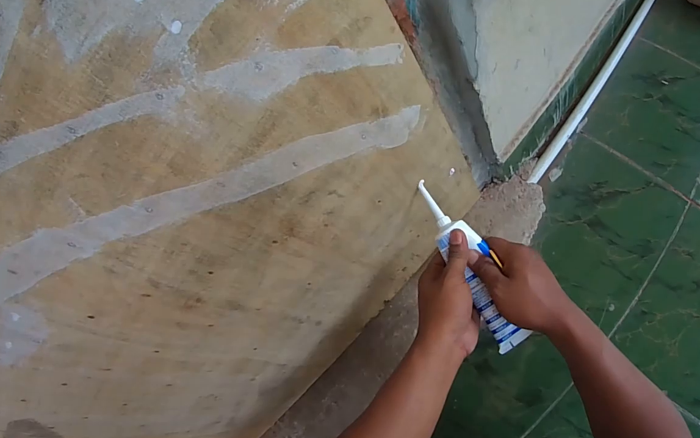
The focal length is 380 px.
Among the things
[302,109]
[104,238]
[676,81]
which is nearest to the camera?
[104,238]

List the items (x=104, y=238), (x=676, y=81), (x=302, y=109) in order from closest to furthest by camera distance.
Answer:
(x=104, y=238), (x=302, y=109), (x=676, y=81)

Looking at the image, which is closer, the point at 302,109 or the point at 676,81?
the point at 302,109

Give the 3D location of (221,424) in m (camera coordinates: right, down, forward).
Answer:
(-0.219, 0.337, 0.525)

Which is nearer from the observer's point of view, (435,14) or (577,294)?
(435,14)

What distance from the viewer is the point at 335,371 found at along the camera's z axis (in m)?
0.643

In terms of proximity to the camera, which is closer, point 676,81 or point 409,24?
point 409,24

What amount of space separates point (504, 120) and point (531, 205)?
0.179 metres

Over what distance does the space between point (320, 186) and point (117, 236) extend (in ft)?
0.615

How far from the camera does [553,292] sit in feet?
1.114

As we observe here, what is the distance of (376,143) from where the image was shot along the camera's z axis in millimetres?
360

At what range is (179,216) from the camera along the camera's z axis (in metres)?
0.269

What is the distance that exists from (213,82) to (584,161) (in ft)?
2.015

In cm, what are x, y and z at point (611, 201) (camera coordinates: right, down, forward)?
(44.1, -1.7, 52.9)

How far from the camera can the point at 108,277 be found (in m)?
0.249

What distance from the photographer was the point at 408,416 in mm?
333

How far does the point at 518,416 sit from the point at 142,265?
0.569 meters

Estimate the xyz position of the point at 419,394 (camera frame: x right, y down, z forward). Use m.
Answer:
(0.063, 0.176, 0.341)

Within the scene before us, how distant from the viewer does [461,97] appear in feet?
1.394

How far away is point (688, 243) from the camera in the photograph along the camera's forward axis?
436 millimetres

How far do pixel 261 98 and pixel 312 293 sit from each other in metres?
0.271

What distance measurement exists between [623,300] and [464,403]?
0.310 m

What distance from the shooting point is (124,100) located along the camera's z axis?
18.9cm
